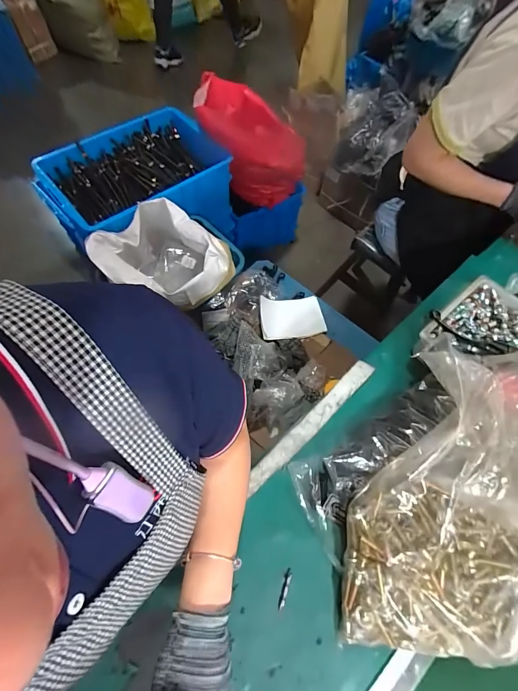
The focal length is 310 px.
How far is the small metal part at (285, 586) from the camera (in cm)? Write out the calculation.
Endpoints: (290, 567), (279, 611)
Physical size ≈ 6.0 cm
Size in the image = √((290 - 279)² + (611 - 567)²) = 45 px
Distance = focal length · physical size / size in the image = 310 · 6.0 / 45 = 41.3 cm
